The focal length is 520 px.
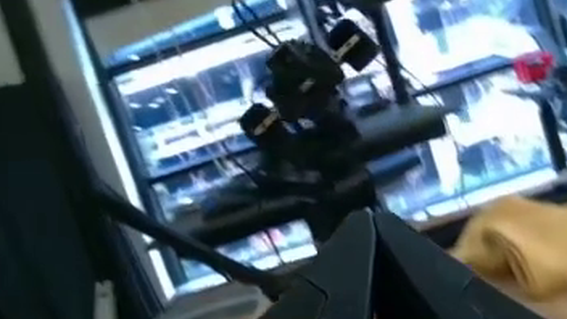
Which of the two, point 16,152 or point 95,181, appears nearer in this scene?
point 95,181

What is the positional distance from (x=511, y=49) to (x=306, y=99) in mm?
3275

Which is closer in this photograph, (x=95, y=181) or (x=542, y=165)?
(x=95, y=181)

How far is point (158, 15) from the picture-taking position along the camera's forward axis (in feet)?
11.693

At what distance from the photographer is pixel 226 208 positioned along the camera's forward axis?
4.072 feet

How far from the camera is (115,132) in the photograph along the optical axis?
12.148 ft

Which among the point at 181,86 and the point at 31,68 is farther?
the point at 181,86

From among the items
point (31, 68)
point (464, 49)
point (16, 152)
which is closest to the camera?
point (31, 68)

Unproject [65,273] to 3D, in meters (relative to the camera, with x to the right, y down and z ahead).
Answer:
(-1.213, 0.633, 3.041)

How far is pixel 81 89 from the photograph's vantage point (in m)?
3.591

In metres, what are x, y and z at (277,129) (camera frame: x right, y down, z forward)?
(-0.006, -0.038, 0.664)

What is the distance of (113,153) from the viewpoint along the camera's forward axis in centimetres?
369.5

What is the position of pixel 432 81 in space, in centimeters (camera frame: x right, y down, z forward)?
(103.7, -54.3, 354.4)

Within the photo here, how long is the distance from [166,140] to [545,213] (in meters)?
3.308

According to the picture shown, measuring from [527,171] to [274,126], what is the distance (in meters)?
3.332

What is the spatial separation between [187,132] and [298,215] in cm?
263.5

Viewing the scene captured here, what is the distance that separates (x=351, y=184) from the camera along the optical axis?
0.765m

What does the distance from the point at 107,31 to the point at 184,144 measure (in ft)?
3.014

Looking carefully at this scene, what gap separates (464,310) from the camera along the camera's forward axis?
64 millimetres

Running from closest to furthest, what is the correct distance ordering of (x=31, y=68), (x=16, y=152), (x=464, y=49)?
(x=31, y=68) → (x=16, y=152) → (x=464, y=49)

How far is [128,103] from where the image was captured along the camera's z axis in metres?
3.742

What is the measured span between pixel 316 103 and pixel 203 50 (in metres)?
3.132

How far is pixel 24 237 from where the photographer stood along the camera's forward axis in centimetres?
298.4
